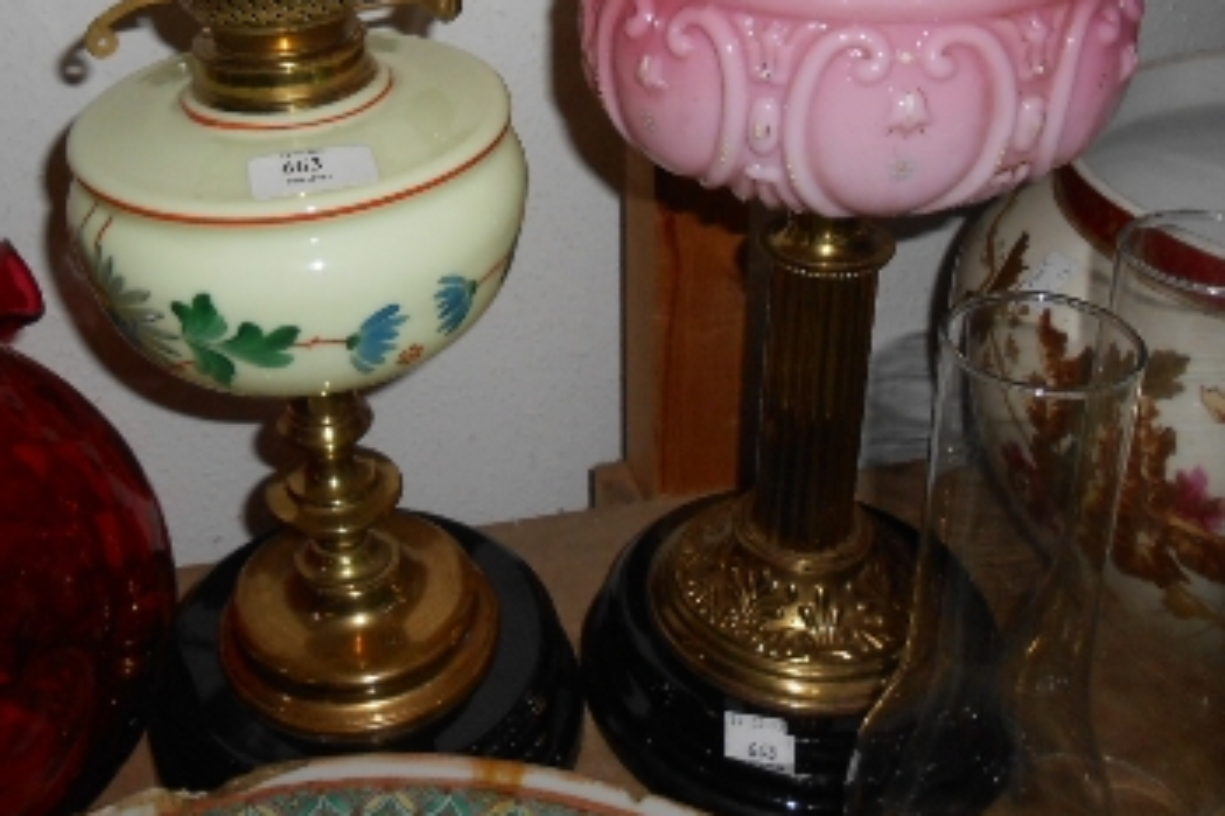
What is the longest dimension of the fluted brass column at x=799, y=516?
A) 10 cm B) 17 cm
B) 17 cm
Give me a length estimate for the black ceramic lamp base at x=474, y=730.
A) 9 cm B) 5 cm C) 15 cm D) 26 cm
C) 15 cm
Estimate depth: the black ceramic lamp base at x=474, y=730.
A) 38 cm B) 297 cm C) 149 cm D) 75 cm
D) 75 cm
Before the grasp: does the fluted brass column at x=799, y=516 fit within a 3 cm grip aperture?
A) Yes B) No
B) No
